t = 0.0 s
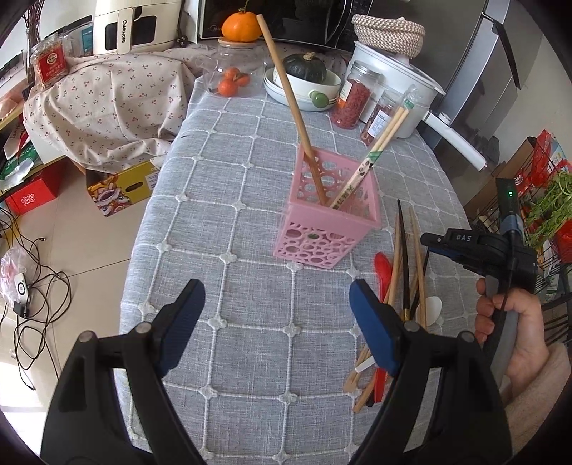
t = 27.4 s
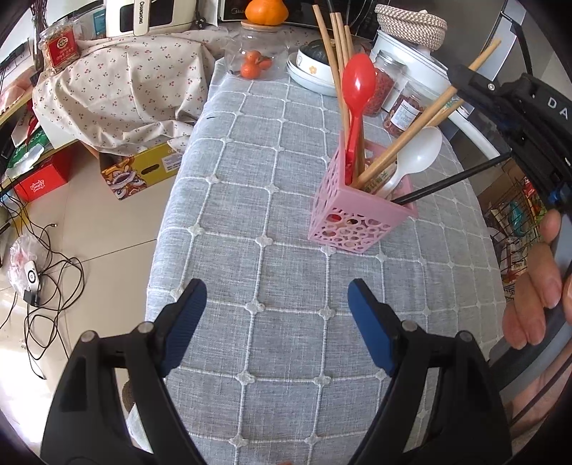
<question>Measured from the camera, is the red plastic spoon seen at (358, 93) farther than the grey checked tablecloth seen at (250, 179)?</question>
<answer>No</answer>
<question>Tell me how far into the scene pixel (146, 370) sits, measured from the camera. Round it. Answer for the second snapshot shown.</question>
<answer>About 5 centimetres</answer>
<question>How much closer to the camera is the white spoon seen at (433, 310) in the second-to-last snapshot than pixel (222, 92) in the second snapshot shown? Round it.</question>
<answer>13 centimetres</answer>
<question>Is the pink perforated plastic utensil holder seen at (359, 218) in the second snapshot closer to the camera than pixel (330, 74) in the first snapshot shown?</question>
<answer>Yes</answer>
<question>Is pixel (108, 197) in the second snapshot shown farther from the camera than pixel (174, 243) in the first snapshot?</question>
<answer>Yes</answer>
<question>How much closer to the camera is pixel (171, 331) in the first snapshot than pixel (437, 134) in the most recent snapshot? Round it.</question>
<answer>7 centimetres</answer>
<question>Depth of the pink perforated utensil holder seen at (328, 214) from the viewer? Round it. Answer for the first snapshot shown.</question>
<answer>About 16 centimetres</answer>
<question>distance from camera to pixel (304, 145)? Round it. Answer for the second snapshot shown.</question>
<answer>About 31 centimetres</answer>
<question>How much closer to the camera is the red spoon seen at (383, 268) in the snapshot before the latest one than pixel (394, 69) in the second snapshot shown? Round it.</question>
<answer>4 centimetres</answer>
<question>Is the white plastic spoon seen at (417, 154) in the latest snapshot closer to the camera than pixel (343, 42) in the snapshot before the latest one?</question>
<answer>Yes</answer>
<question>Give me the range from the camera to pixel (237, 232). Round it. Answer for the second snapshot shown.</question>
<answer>About 23 centimetres</answer>
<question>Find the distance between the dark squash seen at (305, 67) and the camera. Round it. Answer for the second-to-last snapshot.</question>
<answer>About 36 centimetres</answer>
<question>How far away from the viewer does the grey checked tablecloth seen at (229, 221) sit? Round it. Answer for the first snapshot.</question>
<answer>About 25 centimetres</answer>
